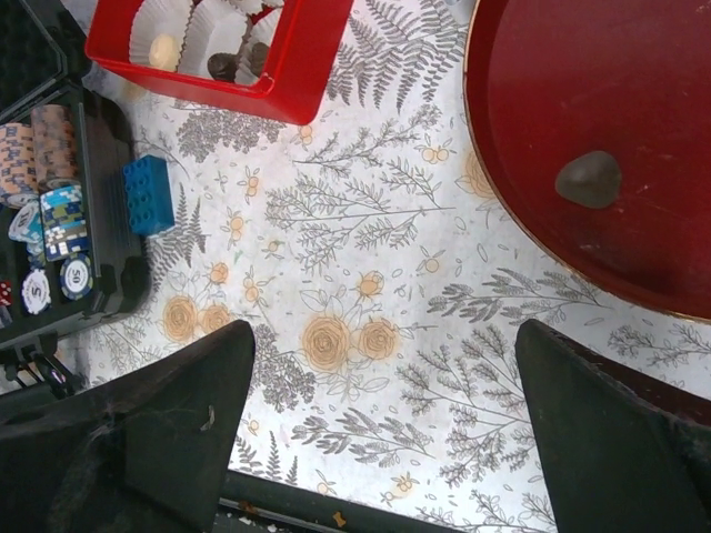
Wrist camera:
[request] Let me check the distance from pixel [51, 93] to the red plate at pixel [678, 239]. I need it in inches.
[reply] 20.4 in
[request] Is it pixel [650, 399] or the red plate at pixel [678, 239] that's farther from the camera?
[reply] The red plate at pixel [678, 239]
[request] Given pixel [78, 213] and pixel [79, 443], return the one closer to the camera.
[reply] Pixel [79, 443]
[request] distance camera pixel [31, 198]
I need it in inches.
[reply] 17.7 in
